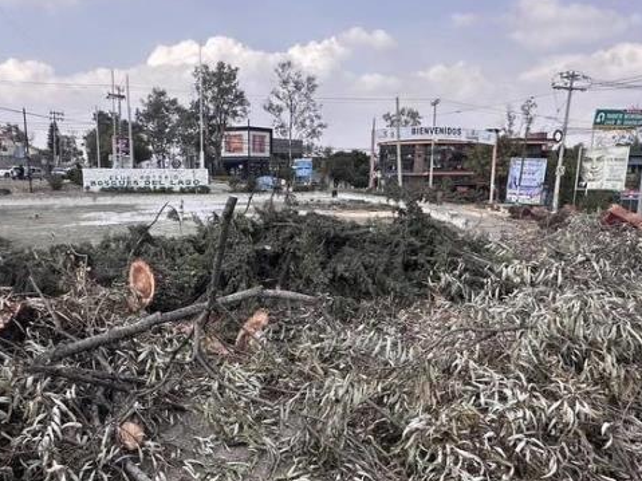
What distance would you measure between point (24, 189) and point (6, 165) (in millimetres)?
32453

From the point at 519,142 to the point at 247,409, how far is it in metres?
33.1

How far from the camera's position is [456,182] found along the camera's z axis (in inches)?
1600

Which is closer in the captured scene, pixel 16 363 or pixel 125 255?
pixel 16 363

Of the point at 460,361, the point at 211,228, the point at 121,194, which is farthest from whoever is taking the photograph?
the point at 121,194

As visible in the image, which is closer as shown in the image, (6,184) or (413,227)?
(413,227)

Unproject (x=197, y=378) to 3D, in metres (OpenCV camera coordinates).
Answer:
(-0.71, 0.78, 2.96)

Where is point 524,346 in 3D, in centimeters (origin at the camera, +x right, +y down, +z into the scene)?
(98, 53, 283)

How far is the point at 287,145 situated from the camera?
4823 cm

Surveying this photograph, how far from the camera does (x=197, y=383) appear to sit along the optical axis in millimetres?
2914

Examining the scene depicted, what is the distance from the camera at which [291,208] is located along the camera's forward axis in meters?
6.34

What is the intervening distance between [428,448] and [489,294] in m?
2.05

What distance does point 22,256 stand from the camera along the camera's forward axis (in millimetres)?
5147

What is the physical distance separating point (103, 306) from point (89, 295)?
0.15 m

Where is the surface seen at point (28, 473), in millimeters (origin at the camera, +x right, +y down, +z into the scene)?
(-1141, 907, 1933)

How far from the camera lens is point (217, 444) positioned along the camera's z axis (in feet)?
8.41

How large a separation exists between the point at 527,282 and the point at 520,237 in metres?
3.28

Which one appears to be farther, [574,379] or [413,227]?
[413,227]

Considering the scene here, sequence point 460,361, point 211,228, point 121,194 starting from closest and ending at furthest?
point 460,361 → point 211,228 → point 121,194

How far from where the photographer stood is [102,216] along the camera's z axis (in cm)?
1431

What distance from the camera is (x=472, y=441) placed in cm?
224

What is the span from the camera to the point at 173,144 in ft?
174

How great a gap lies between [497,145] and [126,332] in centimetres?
3129
